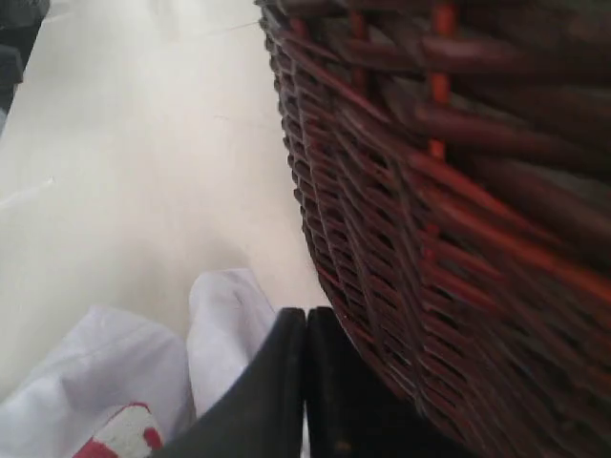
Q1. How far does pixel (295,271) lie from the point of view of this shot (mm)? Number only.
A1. 344

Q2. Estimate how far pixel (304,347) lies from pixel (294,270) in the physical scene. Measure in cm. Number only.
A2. 25.0

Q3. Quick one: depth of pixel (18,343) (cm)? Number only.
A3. 33.7

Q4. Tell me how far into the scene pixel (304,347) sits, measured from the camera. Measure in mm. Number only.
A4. 96

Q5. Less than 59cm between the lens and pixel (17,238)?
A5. Yes

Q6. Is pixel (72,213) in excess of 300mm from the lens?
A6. Yes

